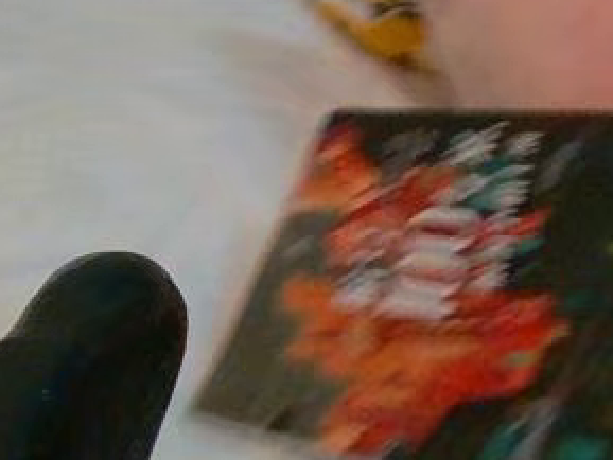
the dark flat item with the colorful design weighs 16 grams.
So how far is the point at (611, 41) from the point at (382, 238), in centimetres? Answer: 11.9 cm
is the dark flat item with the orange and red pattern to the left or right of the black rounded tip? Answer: right
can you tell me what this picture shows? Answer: a blurry close-up of a black rounded fingertip near a dark flat item with a colorful orange, red and white design on a pale surface, with something yellowish and a pink area at the top.
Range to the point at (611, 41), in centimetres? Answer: 33.0 cm
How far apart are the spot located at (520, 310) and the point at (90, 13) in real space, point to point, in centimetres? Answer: 33.3 cm
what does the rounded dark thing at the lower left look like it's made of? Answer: black rubber or plastic
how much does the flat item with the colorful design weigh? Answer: 16 grams
